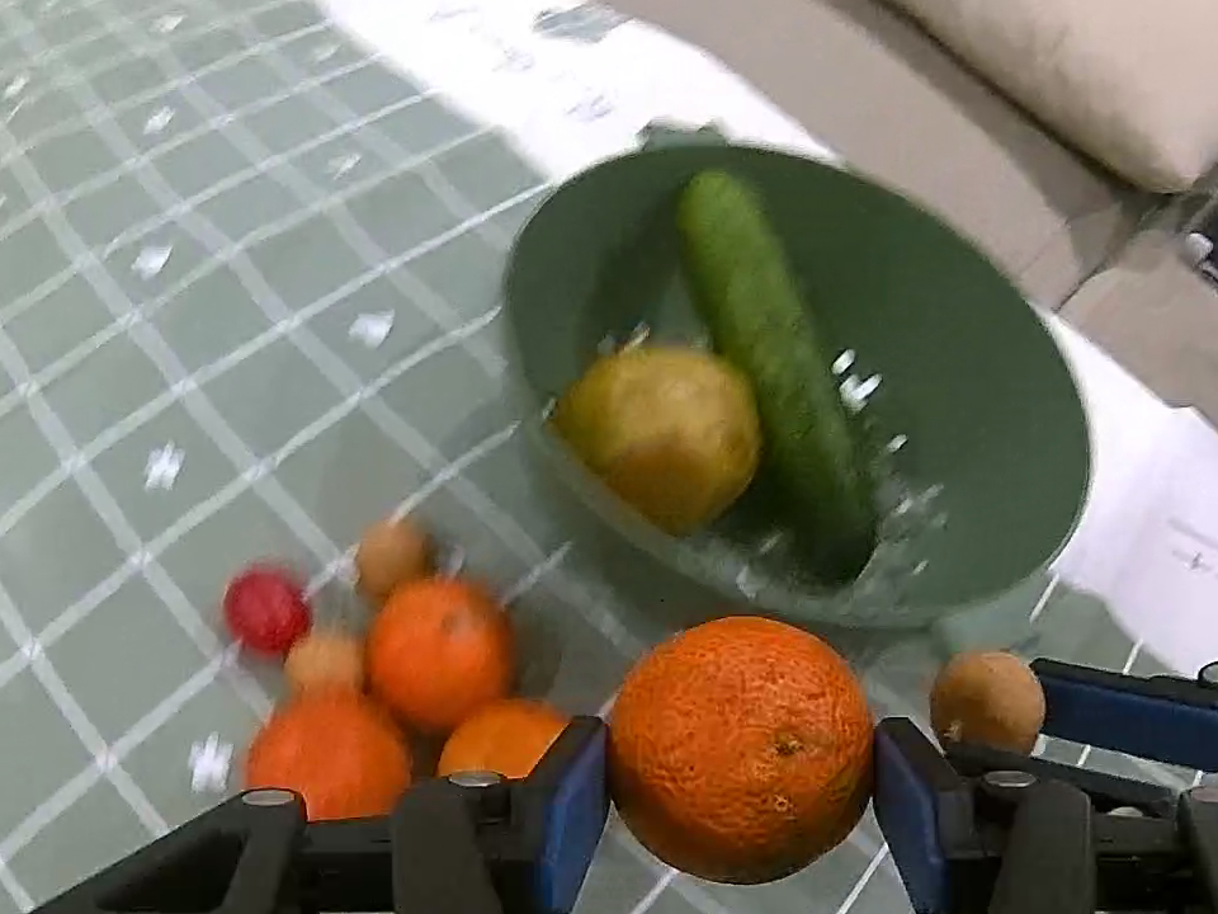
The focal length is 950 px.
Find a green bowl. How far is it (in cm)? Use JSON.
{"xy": [621, 202], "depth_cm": 31.8}
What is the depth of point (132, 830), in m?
0.215
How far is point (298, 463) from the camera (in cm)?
29.4
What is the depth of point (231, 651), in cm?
25.4
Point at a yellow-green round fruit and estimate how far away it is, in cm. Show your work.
Position in the image: (665, 437)
Endpoints: (594, 361), (742, 494)
Size in pixels = √((742 − 594)² + (494 − 361)²) = 199 px
Real size ≈ 6.1 cm
Distance from the camera = focal length × real size / size in pixels = 950 × 6.1 / 199 = 29.1 cm
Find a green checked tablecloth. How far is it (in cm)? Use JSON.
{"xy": [50, 202], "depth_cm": 31.6}
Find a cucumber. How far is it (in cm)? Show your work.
Position in the image: (773, 354)
Endpoints: (697, 175), (860, 570)
Size in pixels = √((860 − 697)² + (570 − 175)²) = 427 px
Real size ≈ 15.0 cm
Distance from the camera = focal length × real size / size in pixels = 950 × 15.0 / 427 = 33.4 cm
